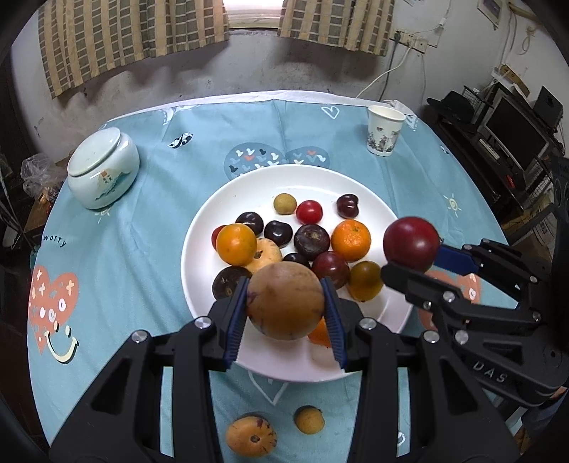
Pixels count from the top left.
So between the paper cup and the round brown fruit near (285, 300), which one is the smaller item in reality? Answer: The round brown fruit
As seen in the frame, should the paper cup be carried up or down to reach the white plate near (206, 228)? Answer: Down
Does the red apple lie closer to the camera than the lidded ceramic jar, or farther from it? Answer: Closer
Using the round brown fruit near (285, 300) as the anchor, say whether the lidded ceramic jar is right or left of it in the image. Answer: Left
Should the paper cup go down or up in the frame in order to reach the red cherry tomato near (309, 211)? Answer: Down
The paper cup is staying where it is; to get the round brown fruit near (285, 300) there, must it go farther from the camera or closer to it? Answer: Farther
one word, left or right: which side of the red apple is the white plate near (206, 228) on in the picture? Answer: Left
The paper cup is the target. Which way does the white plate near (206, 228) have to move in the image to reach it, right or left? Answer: Right
